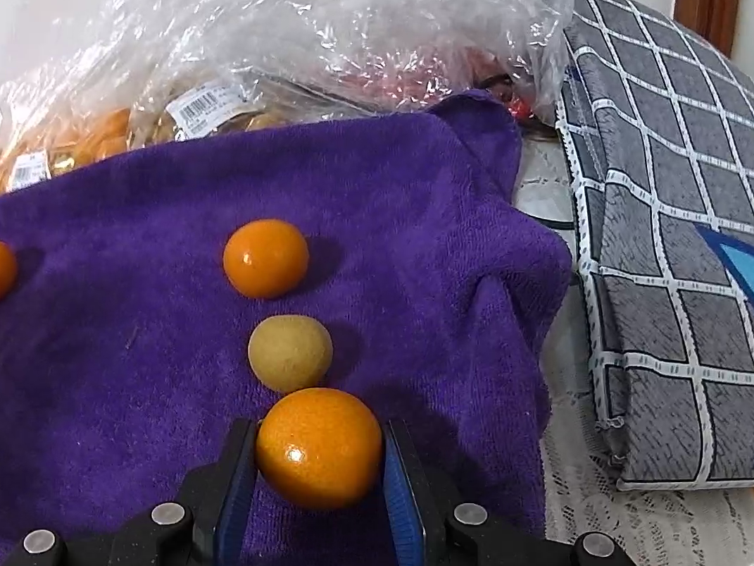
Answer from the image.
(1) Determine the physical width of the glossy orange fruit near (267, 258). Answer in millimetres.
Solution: Around 33 mm, I'd say.
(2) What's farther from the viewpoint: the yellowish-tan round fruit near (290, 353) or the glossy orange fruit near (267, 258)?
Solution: It's the glossy orange fruit.
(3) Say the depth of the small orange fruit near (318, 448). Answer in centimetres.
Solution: Close to 10.3 cm.
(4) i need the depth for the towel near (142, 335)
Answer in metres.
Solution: Around 0.176 m.
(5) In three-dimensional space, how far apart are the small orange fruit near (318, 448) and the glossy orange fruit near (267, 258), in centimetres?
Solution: About 8.0 cm.
